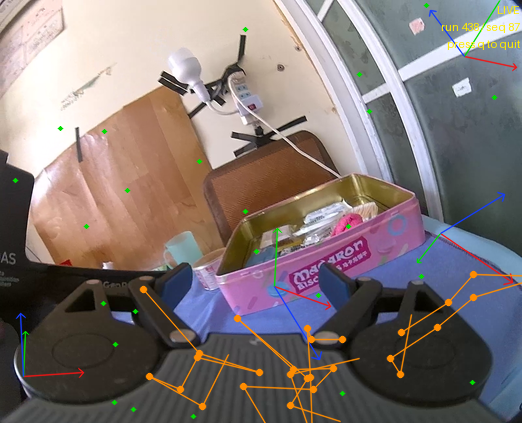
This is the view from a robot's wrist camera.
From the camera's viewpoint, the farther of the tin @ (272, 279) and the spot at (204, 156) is the spot at (204, 156).
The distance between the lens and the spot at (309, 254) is 11.5 inches.
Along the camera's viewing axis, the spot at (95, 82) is 25.2 inches out.
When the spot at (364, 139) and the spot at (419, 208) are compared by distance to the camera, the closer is the spot at (419, 208).
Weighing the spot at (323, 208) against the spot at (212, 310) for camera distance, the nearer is the spot at (212, 310).
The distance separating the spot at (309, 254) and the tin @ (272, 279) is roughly 2.4 inches.
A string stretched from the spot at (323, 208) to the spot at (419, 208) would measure 12.3 inches.
